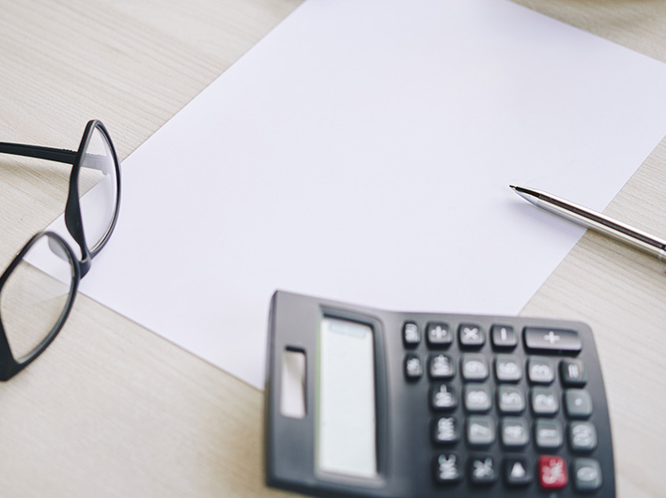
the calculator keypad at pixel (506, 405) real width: 8 centimeters
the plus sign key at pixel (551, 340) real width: 1 centimeter
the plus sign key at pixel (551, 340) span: 2 centimeters
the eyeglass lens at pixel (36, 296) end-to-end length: 5 centimeters
